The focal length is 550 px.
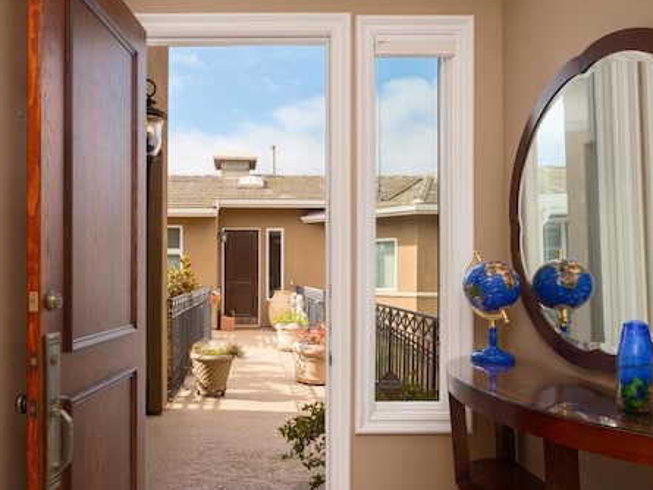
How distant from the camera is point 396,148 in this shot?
106 inches

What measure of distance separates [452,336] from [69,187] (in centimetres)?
179

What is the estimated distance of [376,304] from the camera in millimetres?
2605

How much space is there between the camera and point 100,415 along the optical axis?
6.48 ft

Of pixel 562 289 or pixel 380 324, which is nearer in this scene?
pixel 562 289

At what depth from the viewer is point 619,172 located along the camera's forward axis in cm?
181

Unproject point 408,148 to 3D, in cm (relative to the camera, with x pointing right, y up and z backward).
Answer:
(39, 46, -270)

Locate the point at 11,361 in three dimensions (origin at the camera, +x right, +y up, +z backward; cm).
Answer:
(-104, -39, -174)

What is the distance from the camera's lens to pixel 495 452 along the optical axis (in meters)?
2.62

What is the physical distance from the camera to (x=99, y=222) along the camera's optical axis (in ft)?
6.42

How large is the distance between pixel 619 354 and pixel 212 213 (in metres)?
11.0

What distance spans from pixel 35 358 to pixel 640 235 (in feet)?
6.00

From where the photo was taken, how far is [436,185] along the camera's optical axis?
108 inches

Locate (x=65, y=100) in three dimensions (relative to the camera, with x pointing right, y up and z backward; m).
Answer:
(-0.83, 0.46, -1.72)

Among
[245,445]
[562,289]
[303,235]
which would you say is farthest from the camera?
[303,235]

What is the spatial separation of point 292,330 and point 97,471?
745 centimetres

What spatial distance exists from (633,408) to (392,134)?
5.40ft

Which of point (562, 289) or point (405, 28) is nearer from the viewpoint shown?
point (562, 289)

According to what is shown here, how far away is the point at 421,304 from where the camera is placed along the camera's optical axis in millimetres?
2716

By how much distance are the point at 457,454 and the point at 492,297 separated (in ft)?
2.08

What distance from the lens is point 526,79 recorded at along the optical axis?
8.05ft

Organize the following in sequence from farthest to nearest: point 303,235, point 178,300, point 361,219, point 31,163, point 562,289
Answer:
point 303,235 > point 178,300 > point 361,219 > point 562,289 > point 31,163

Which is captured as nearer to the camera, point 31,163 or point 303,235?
point 31,163
